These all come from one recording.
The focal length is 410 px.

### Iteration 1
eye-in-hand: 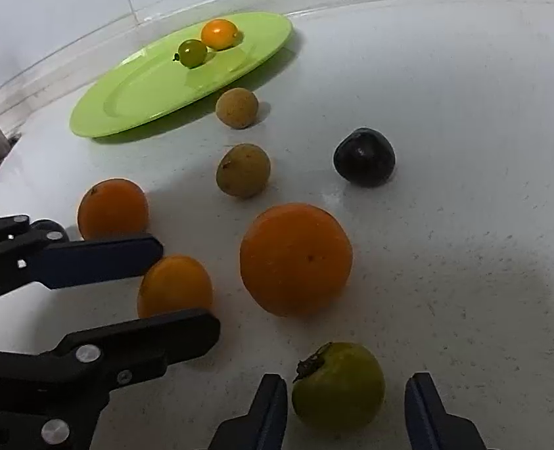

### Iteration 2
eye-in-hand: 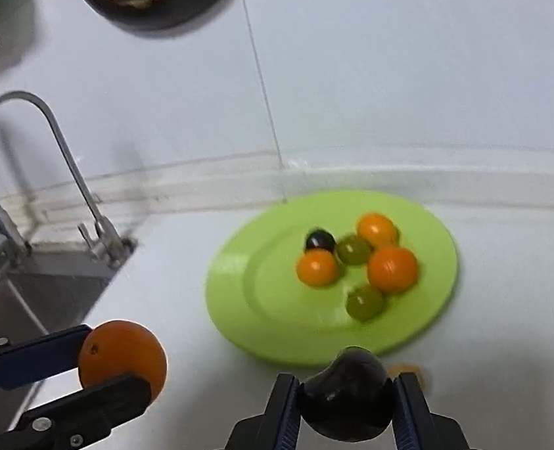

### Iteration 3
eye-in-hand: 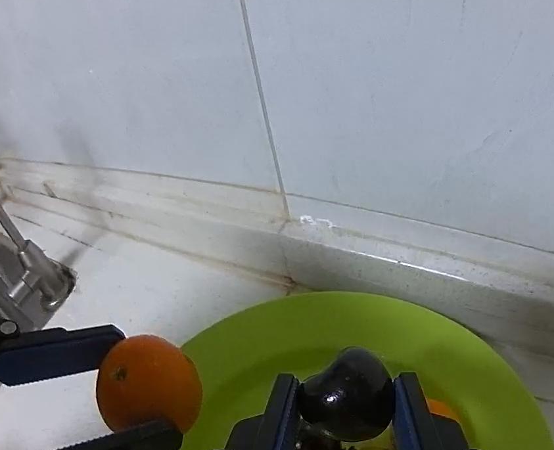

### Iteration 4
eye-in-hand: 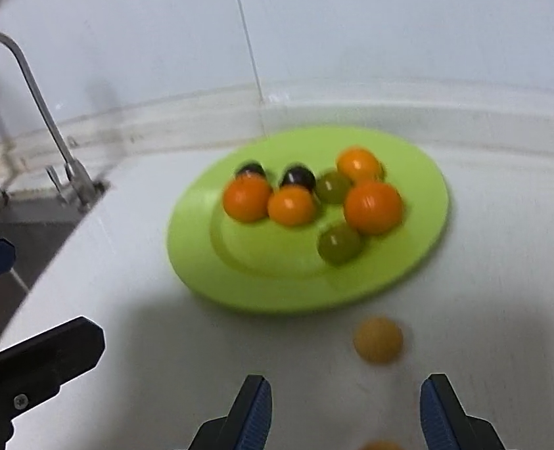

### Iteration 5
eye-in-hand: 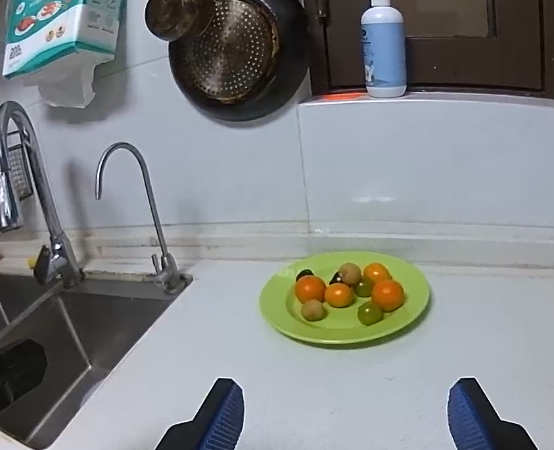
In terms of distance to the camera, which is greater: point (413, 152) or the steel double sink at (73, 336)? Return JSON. {"result": "steel double sink at (73, 336)"}
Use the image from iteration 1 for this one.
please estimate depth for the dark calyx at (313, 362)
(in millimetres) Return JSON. {"result_mm": 115}
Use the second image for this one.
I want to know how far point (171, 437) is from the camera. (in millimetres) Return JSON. {"result_mm": 256}
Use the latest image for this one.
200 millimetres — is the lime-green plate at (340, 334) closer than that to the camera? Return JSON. {"result": false}
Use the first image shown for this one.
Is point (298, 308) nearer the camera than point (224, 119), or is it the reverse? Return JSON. {"result": "point (298, 308)"}
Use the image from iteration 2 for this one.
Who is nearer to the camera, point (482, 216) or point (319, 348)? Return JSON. {"result": "point (319, 348)"}
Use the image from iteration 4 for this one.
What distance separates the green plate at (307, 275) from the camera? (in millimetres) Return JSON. {"result_mm": 262}
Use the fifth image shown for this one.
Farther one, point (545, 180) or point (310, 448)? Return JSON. {"result": "point (545, 180)"}
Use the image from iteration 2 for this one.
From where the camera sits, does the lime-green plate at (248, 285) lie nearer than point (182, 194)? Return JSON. {"result": true}
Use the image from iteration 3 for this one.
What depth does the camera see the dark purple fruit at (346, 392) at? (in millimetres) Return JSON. {"result_mm": 100}
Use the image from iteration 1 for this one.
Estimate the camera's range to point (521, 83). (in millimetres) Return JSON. {"result_mm": 226}
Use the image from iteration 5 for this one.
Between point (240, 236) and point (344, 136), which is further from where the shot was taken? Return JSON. {"result": "point (240, 236)"}
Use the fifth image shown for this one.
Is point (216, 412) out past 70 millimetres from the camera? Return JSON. {"result": true}
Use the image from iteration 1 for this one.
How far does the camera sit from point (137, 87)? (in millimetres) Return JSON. {"result_mm": 374}
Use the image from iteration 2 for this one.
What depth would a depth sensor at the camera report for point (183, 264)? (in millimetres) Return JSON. {"result_mm": 428}
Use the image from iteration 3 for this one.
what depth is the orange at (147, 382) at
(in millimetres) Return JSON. {"result_mm": 122}
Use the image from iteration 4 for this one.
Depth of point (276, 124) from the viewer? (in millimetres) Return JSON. {"result_mm": 412}
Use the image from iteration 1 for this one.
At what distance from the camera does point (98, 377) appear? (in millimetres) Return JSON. {"result_mm": 96}
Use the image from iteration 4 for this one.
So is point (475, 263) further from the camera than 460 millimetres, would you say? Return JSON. {"result": false}
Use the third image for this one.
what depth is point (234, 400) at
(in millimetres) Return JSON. {"result_mm": 200}
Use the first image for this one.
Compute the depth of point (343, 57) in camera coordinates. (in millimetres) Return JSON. {"result_mm": 300}
